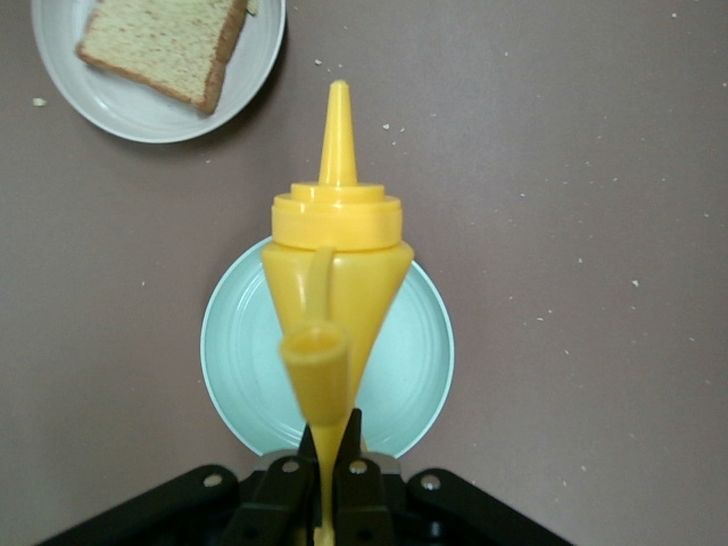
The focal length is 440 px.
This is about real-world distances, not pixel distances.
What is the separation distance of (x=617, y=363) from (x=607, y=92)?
0.697ft

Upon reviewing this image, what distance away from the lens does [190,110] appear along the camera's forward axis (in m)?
0.355

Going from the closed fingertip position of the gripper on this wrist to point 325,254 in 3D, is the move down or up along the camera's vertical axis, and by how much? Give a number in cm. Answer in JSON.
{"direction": "up", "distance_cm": 6.5}

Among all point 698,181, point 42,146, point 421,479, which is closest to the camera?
point 421,479

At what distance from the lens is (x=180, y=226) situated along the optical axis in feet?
1.215

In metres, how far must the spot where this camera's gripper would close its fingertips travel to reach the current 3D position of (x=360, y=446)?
0.031

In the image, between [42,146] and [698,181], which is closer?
[698,181]

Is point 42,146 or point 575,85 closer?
point 575,85

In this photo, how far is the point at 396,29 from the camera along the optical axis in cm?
34.8

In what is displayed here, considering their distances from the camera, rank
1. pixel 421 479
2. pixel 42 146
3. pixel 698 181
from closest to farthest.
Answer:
pixel 421 479 < pixel 698 181 < pixel 42 146

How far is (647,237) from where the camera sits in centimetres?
34.1

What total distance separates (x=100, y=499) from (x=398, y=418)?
281 mm

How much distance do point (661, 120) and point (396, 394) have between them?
298 mm

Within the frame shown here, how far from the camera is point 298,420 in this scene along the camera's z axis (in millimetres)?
366

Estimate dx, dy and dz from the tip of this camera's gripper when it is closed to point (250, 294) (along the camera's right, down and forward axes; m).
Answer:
(-0.084, -0.044, 0.196)

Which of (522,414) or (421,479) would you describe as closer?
(421,479)

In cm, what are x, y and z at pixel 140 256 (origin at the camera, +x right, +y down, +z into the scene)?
(-19.4, -1.6, 37.5)

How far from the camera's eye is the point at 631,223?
1.120 feet

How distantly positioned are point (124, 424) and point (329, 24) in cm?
38.3

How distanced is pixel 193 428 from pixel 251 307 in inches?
4.79

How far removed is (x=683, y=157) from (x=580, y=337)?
15.9 centimetres

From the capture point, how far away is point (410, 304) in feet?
1.155

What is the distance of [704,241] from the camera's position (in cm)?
33.8

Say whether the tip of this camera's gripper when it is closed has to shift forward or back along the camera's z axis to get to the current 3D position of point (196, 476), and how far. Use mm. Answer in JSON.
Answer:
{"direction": "back", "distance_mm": 53}

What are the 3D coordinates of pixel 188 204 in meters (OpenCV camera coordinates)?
(-0.150, -0.060, 0.369)

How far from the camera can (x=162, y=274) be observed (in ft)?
1.228

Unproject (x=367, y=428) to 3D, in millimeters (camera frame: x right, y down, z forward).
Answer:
(1, 126, 361)
